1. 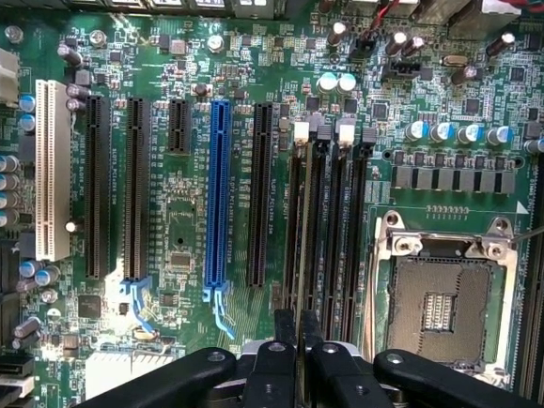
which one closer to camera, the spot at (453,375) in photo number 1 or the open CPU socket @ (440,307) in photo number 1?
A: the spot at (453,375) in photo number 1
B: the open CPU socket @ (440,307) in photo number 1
A
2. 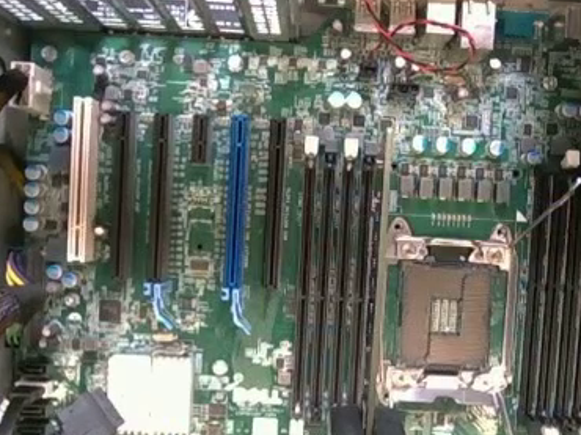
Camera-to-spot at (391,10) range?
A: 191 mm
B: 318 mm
B
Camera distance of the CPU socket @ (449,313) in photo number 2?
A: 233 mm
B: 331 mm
B
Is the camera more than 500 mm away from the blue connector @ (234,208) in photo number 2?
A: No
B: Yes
A
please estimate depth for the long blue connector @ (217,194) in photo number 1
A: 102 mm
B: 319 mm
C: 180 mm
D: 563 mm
C
